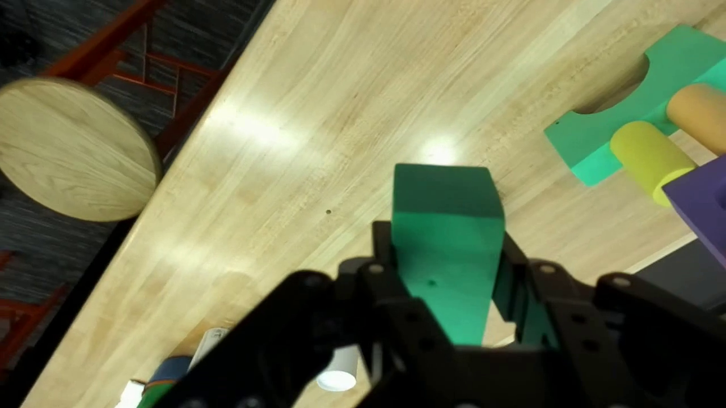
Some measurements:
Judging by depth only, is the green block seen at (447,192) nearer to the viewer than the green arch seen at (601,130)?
yes
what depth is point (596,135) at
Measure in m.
0.396 m
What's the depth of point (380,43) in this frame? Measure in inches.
15.8 in
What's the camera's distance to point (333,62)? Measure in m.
0.412 m
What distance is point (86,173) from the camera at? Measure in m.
0.875 m
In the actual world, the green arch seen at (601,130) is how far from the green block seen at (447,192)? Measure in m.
0.318 m
